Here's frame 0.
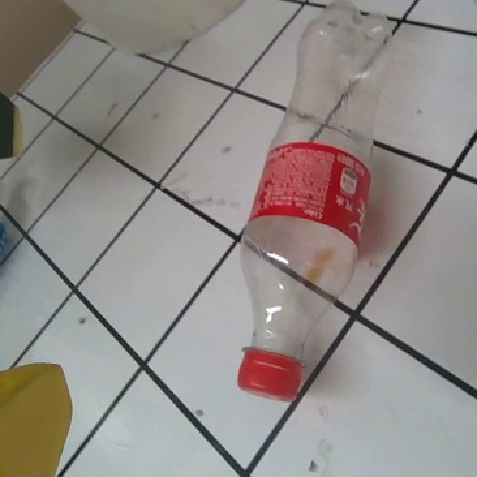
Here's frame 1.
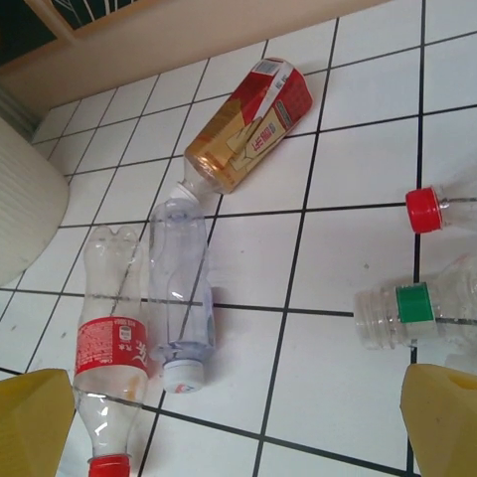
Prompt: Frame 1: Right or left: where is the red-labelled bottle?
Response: left

